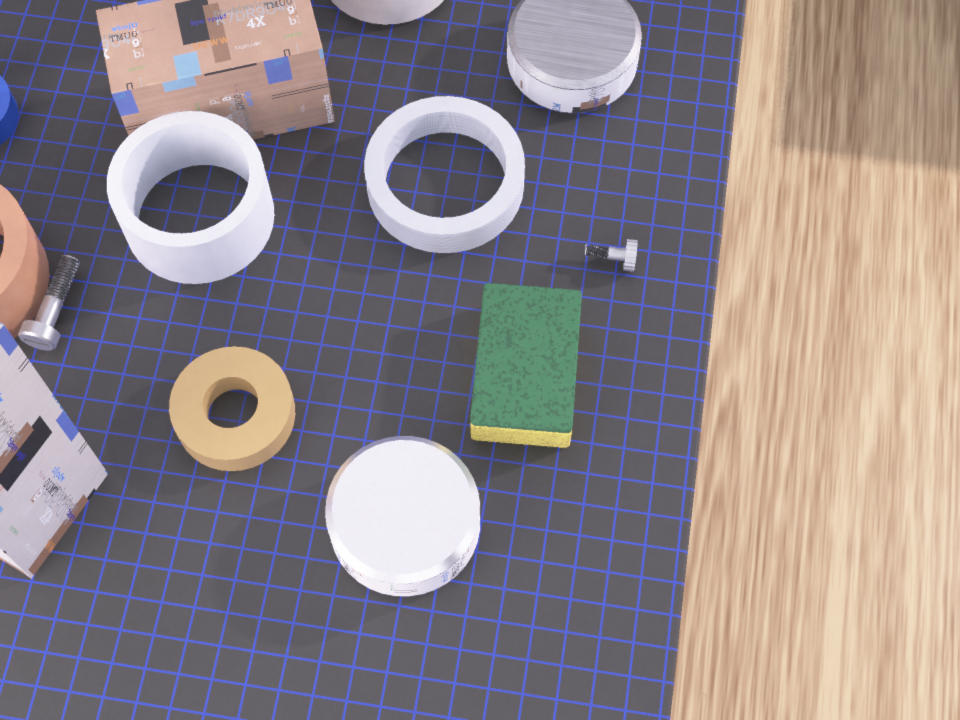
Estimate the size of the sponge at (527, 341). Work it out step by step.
Actual span ~ 9.3 cm
Edges: (519, 443), (532, 286)
Apparent span = sqrt((532 - 519)**2 + (443 - 286)**2) = 158 px
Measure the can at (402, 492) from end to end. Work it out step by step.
Actual span ~ 8.8 cm
Edges: (402, 436), (402, 595)
Apparent span = 595 - 436 = 159 px
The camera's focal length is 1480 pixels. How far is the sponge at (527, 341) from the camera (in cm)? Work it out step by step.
Distance = focal length * actual span / apparent span = 1480 * 9.3 / 158 = 87.1 cm
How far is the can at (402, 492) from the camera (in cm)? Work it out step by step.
Distance = focal length * actual span / apparent span = 1480 * 8.8 / 159 = 81.9 cm
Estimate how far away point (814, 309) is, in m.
1.692
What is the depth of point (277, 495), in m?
0.847
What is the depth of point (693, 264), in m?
0.907
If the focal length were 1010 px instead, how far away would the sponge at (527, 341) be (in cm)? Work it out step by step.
Distance = focal length * actual span / apparent span = 1010 * 9.3 / 158 = 59.4 cm
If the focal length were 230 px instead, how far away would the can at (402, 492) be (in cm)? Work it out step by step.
Distance = focal length * actual span / apparent span = 230 * 8.8 / 159 = 12.7 cm
